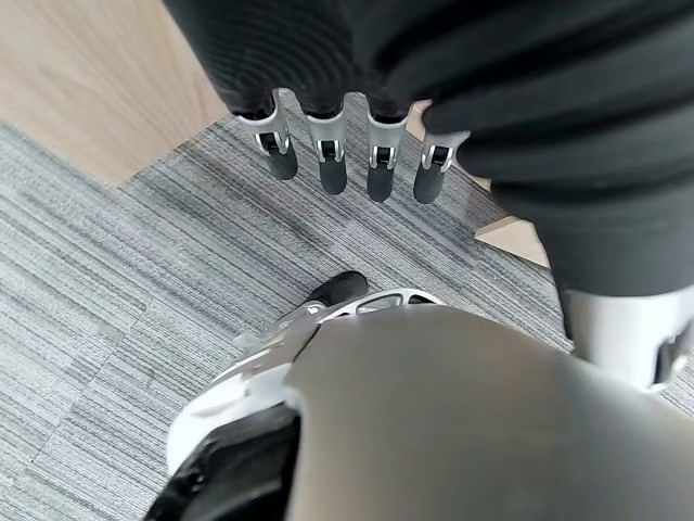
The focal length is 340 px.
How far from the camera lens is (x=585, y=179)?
0.05 m

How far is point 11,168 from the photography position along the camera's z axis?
0.53 meters

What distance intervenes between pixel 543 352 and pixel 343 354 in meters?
0.06

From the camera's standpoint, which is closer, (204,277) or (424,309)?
(424,309)

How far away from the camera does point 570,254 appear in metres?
0.07

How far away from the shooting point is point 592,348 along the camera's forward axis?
0.290 ft

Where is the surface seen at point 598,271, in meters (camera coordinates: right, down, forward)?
(0.052, -0.002, 0.073)

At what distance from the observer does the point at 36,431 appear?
52.3cm

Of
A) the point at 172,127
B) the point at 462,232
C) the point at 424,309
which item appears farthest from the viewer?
the point at 462,232

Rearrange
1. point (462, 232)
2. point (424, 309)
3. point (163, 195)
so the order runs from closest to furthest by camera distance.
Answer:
point (424, 309) < point (163, 195) < point (462, 232)

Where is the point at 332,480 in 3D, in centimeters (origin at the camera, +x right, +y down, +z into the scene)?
(-0.4, 3.9, 6.7)

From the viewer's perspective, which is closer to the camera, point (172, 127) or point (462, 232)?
point (172, 127)

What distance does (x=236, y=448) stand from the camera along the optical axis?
0.257 ft

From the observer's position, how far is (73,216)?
21.45 inches

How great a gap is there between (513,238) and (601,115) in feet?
1.92

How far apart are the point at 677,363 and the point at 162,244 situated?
24.75 inches

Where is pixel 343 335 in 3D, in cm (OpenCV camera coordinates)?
(-0.4, 2.0, 12.0)

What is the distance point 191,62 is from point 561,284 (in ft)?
1.61

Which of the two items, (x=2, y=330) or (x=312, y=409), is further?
(x=2, y=330)

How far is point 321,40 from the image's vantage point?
6.3cm

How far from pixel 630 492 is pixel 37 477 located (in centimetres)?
75.9

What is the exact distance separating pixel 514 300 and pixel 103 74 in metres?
0.69

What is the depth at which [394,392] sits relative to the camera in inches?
3.30
